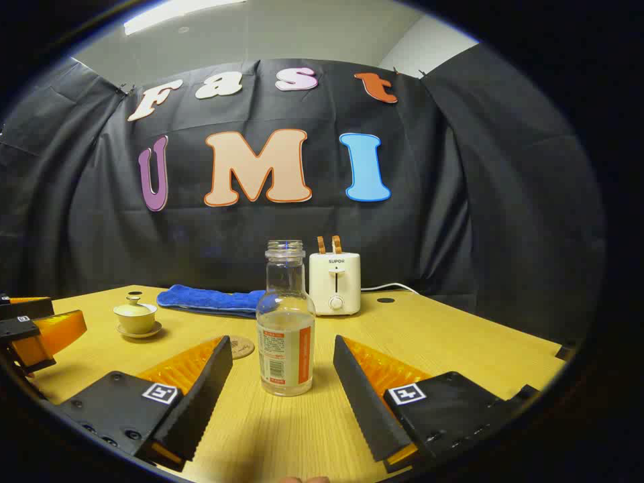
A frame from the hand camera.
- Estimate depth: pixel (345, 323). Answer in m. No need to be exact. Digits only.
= 0.45
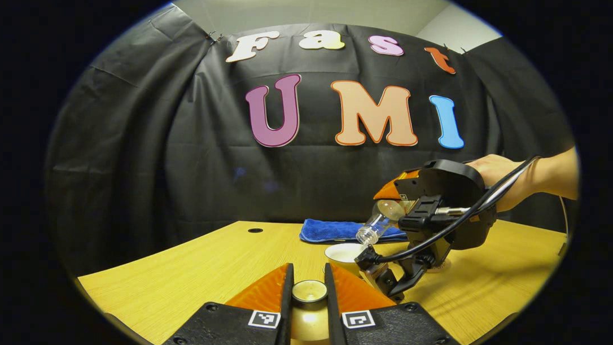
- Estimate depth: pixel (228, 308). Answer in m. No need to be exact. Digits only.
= 0.06
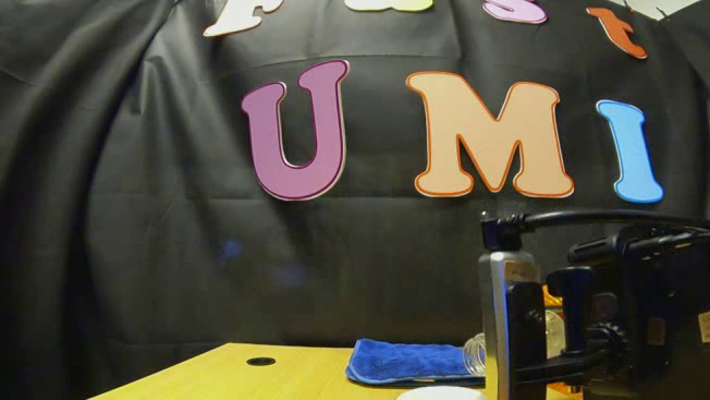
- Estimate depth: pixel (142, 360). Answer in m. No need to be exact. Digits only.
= 0.55
